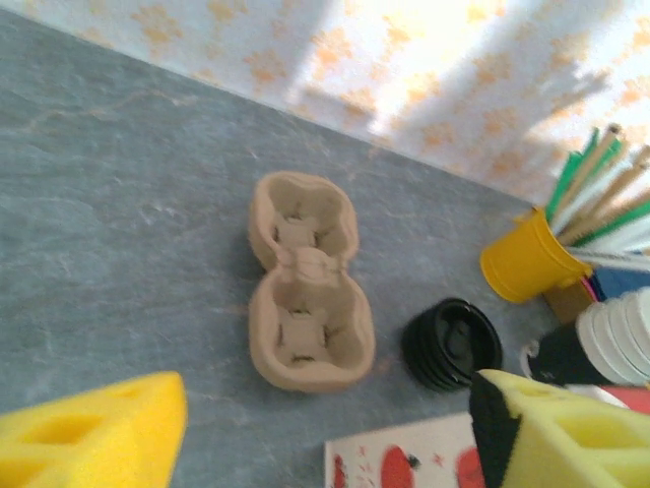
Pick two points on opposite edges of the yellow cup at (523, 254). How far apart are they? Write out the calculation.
Physical span: about 8.9 cm
Edges: (507, 233), (550, 289)
Apparent span = sqrt((550 - 507)^2 + (289 - 233)^2) = 71 px
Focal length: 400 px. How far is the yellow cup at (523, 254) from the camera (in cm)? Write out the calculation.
Distance = focal length * physical span / apparent span = 400 * 8.9 / 71 = 50.1 cm
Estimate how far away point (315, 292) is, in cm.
37.1
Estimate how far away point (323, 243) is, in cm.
42.7
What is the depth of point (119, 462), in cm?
6.8
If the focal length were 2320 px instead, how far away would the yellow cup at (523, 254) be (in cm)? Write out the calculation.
Distance = focal length * physical span / apparent span = 2320 * 8.9 / 71 = 290.8 cm
